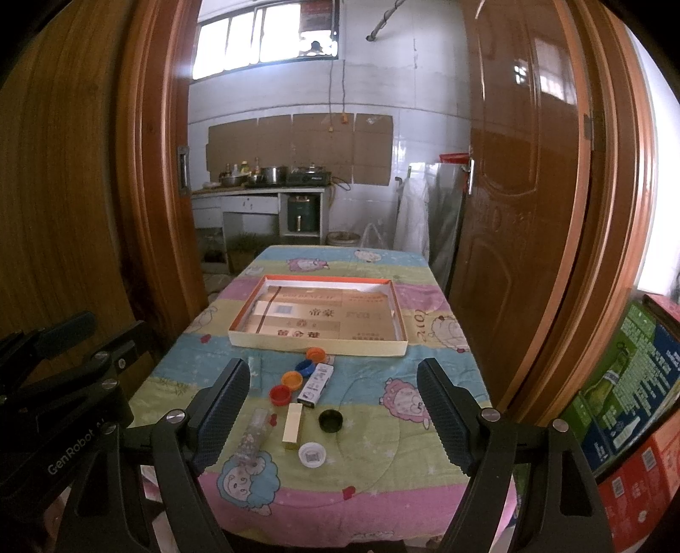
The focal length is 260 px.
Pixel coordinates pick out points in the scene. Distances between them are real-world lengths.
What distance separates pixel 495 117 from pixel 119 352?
118.2 cm

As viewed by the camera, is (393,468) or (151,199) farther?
(151,199)

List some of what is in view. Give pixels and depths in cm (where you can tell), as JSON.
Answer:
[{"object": "black cap", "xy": [330, 421], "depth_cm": 30.1}, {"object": "white printed box", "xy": [315, 384], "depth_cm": 35.0}, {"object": "cream block", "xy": [293, 432], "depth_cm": 27.3}, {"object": "red cap", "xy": [281, 394], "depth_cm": 33.6}, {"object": "shallow cardboard tray", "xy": [319, 343], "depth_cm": 41.0}, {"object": "clear tube", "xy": [252, 438]}]

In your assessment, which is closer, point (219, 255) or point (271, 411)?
point (271, 411)

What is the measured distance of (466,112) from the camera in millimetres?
1772

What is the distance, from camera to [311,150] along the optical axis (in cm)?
211.6

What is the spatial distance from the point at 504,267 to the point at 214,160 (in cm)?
261.9

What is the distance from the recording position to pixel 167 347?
0.418m

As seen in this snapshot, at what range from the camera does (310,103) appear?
1.919 metres

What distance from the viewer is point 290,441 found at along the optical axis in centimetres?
26.1

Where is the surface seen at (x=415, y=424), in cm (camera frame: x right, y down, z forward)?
(10.3, 17.2, 29.8)

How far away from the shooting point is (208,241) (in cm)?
212.1

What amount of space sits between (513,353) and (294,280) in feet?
2.138

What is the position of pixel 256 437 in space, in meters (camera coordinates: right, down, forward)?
(-0.093, 0.171, 0.262)

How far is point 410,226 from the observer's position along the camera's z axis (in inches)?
63.81

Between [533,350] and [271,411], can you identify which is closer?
[271,411]

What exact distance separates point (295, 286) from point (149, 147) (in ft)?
1.454

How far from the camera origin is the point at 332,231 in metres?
2.404
